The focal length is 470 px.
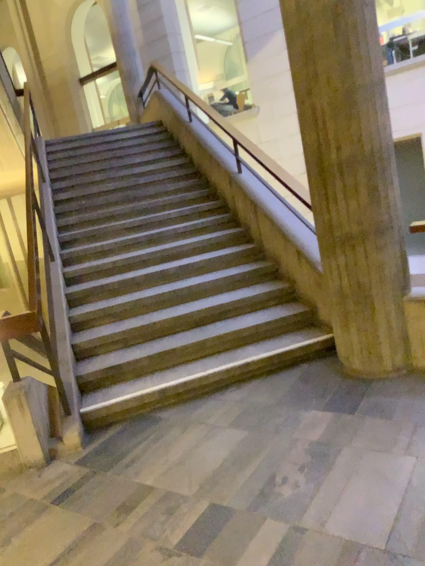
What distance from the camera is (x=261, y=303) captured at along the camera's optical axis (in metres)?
4.11

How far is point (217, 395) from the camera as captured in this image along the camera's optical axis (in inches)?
130

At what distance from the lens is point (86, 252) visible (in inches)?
189

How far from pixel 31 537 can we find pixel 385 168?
9.11ft

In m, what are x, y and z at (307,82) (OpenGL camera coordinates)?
(0.58, 1.17, -2.81)

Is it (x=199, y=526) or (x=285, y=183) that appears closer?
(x=199, y=526)

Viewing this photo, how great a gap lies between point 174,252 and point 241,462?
8.91 feet

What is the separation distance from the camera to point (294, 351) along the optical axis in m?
3.54

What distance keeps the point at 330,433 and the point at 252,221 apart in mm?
2626

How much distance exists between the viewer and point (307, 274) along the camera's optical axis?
3.82 meters

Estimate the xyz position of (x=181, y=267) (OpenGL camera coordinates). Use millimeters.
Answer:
(-293, 91, -4578)

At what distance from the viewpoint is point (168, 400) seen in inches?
131

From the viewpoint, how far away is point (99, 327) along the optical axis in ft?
12.8

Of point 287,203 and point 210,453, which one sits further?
point 287,203

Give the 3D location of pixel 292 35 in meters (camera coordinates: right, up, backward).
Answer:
(0.48, 1.44, -2.79)

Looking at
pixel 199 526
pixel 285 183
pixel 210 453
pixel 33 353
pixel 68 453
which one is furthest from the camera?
pixel 285 183

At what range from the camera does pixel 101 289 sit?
4332 mm

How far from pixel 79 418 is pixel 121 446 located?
45 centimetres

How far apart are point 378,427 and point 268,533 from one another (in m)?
0.91

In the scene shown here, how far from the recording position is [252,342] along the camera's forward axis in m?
3.73

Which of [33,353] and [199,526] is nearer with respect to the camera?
[199,526]

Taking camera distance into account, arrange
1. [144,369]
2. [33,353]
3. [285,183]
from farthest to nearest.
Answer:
[285,183] > [144,369] > [33,353]

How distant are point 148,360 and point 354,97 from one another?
235 cm
